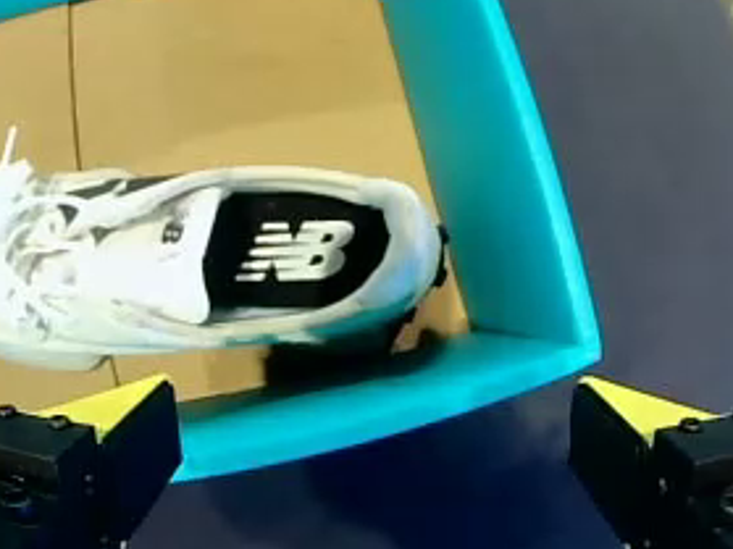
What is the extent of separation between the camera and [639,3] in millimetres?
363

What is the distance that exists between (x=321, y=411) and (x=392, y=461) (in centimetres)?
12.9

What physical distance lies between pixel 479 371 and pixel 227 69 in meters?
0.24

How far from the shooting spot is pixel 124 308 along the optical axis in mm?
202

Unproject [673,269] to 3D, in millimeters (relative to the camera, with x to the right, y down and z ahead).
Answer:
(215, 3, 347)

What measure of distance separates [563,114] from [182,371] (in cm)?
29.4

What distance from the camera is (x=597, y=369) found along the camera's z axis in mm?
336

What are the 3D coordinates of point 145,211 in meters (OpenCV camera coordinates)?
(-0.091, -0.024, 0.214)

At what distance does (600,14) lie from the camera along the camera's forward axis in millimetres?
358

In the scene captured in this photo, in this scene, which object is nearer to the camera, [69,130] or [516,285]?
[516,285]

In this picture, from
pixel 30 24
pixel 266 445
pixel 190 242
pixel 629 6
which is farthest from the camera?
pixel 629 6

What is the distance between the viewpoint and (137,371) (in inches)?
11.88

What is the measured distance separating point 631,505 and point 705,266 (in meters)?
0.33

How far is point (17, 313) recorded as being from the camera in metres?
0.22

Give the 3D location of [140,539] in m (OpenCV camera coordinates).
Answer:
(-0.138, 0.170, 0.297)

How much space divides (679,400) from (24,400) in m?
0.43

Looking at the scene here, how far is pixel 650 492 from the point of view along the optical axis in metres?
0.08

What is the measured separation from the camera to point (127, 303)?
201 mm

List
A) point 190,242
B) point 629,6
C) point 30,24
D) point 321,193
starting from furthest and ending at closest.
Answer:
point 629,6, point 30,24, point 321,193, point 190,242

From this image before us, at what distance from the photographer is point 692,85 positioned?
0.36 meters

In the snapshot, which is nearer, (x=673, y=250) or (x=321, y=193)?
(x=321, y=193)

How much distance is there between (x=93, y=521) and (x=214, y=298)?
13.7cm

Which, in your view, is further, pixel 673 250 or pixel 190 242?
pixel 673 250
